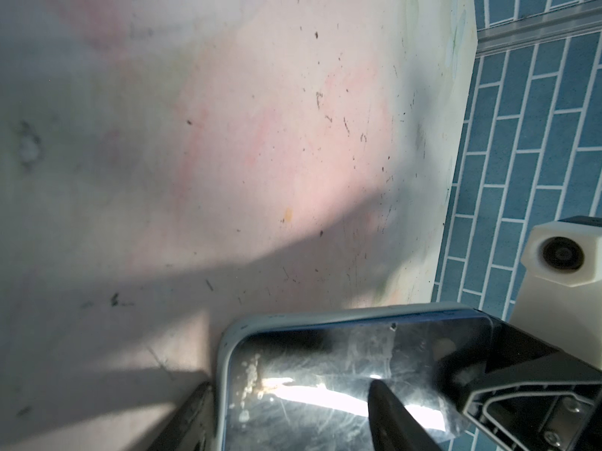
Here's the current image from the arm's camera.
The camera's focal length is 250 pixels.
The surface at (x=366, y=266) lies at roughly 0.21 m from the camera.
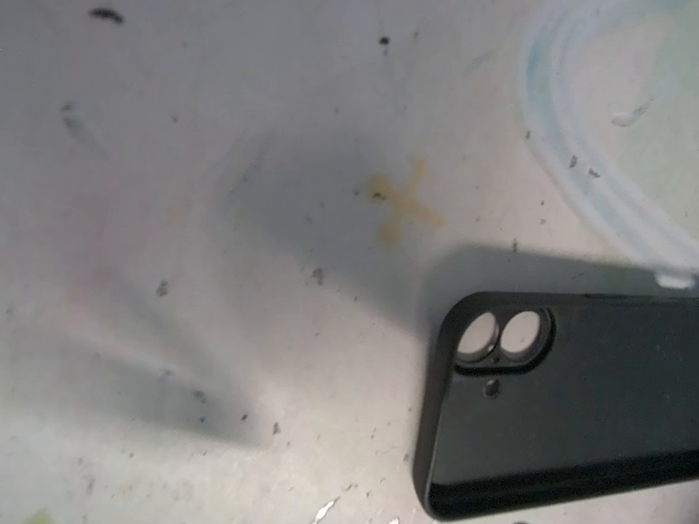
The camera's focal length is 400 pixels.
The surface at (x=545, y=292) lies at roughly 0.12 m from the camera.
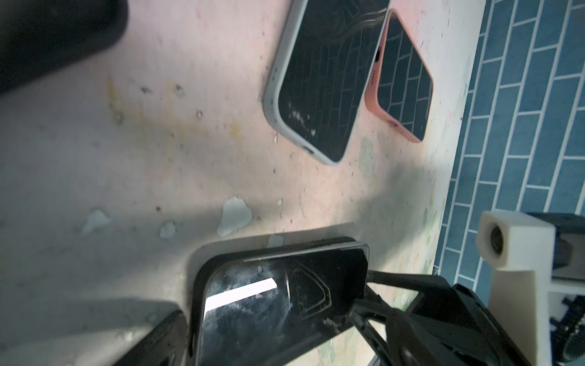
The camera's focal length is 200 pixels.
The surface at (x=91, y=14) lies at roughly 0.06 m from the camera.
